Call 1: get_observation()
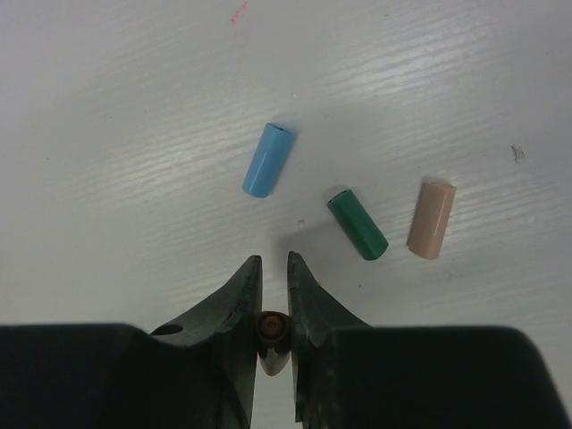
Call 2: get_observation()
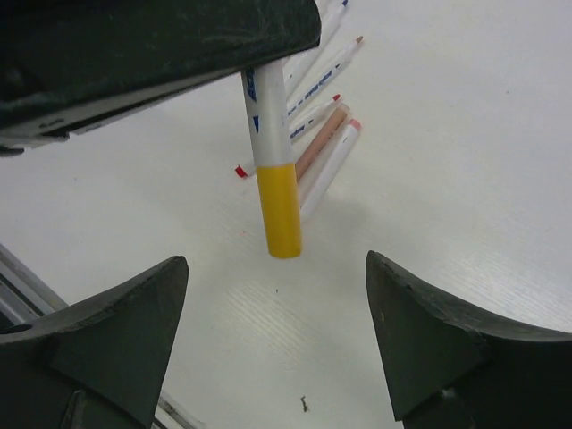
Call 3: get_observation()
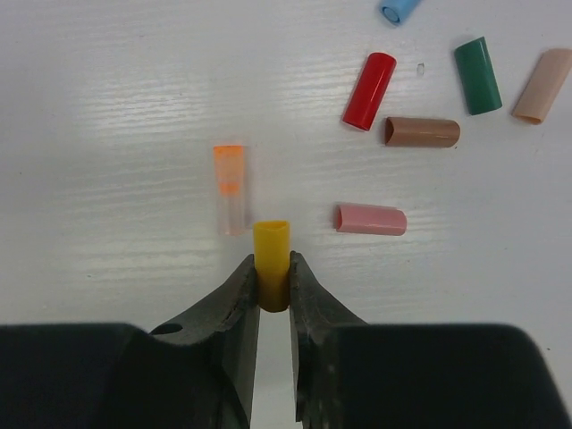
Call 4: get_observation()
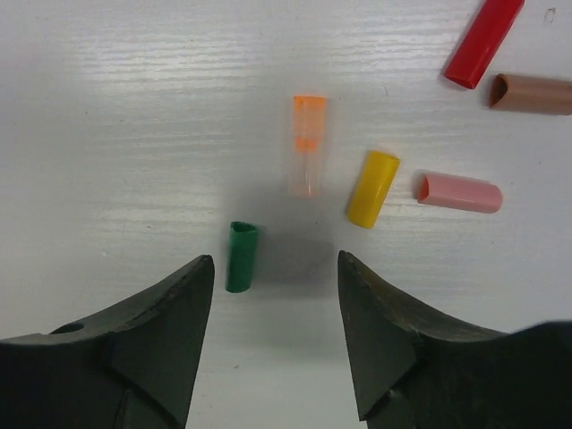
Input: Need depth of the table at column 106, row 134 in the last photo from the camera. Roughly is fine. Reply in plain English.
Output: Depth: 0.15 m.
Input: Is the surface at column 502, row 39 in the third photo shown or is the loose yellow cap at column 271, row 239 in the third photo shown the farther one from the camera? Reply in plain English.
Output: It's the surface at column 502, row 39 in the third photo shown.
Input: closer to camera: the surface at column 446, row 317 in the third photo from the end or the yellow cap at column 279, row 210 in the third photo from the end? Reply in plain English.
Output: The surface at column 446, row 317 in the third photo from the end, I think.
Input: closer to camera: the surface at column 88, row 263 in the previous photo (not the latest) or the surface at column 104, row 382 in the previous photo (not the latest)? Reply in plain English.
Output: The surface at column 104, row 382 in the previous photo (not the latest) is closer to the camera.
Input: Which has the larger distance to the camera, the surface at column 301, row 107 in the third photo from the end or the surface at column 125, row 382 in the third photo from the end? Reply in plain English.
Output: It's the surface at column 301, row 107 in the third photo from the end.
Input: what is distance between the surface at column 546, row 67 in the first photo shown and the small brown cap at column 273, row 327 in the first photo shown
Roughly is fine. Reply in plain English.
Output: They're about 0.14 m apart.
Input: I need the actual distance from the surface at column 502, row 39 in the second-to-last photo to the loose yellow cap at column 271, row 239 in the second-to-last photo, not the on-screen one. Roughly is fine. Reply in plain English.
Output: Close to 0.13 m.
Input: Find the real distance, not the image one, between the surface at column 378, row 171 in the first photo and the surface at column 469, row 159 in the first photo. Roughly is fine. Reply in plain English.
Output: About 0.04 m apart.
